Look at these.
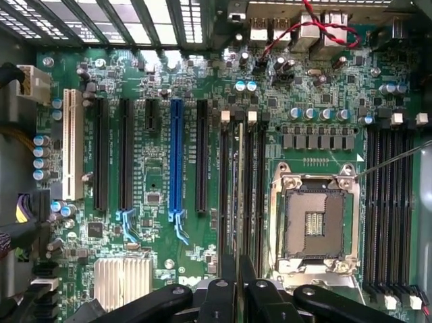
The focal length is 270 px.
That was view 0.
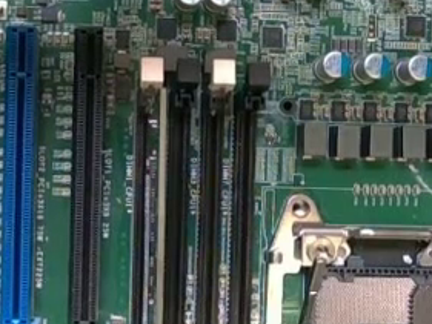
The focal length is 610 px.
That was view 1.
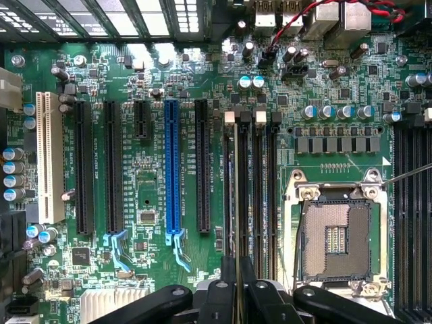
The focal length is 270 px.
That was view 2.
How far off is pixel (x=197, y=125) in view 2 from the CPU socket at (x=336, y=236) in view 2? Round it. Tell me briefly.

Roughly 5 in in a straight line.

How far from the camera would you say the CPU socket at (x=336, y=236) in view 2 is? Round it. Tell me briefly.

It's about 8 in away.

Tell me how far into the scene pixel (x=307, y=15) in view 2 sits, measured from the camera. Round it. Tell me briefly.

Depth: 7 in.

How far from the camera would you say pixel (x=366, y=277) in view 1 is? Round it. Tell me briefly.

Looks like 8 in.

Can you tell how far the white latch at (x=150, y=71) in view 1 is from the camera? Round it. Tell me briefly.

I'd estimate 7 in.

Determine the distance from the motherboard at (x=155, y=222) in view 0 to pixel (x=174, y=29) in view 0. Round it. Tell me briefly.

Just about 6 in.

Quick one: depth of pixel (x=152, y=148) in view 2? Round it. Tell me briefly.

Roughly 7 in.

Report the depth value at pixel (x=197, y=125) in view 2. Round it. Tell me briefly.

About 7 in.

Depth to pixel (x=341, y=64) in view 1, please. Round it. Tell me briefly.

It's 8 in away.

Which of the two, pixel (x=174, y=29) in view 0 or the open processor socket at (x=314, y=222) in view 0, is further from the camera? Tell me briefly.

The open processor socket at (x=314, y=222) in view 0 lies farther out.

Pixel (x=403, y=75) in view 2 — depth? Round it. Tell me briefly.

8 in from the camera.

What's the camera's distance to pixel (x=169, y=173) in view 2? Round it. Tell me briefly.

Depth: 7 in.

